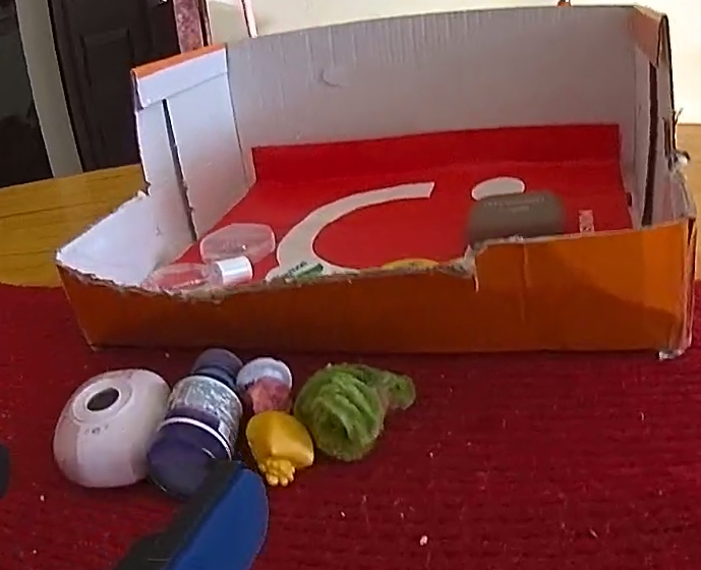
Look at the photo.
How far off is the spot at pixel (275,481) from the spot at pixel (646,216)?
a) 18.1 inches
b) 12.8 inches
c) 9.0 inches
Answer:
c
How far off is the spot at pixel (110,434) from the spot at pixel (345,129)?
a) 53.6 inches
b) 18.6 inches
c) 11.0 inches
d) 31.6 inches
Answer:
c
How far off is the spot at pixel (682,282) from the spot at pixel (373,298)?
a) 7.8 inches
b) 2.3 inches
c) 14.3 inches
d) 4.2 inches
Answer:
d
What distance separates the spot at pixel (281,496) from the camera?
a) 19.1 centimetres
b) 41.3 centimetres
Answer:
a
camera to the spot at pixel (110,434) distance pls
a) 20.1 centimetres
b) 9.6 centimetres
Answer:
a
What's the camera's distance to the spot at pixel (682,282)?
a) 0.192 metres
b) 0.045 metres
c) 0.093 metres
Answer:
a
